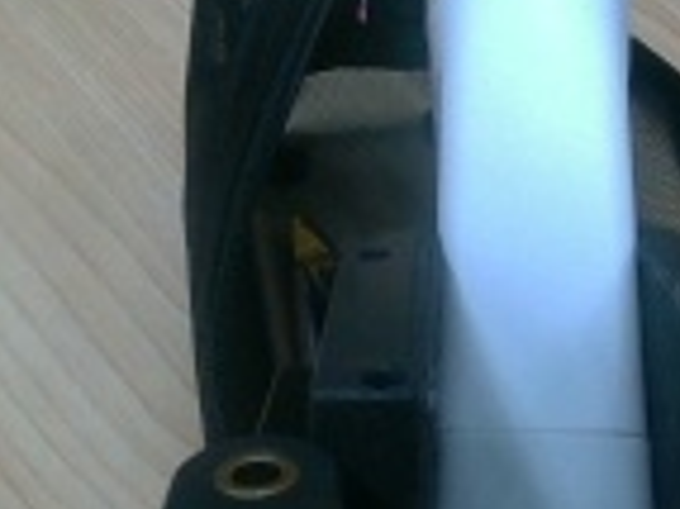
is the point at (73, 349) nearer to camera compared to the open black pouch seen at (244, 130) No.
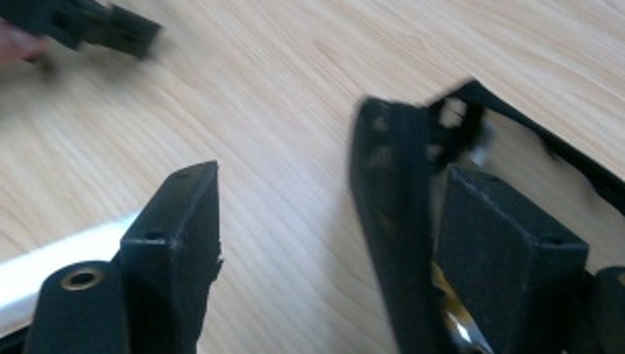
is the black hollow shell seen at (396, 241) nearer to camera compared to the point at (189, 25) Yes.
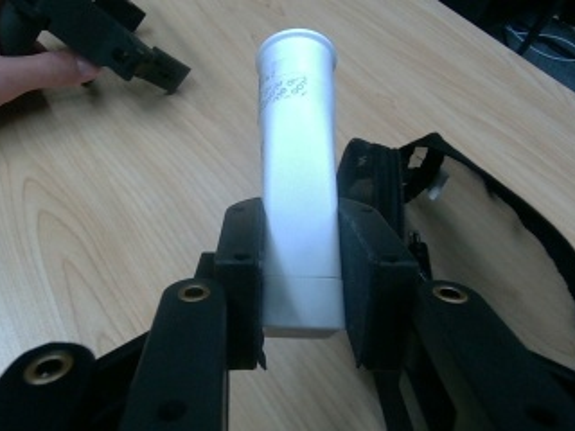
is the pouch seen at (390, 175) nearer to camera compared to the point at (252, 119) Yes.
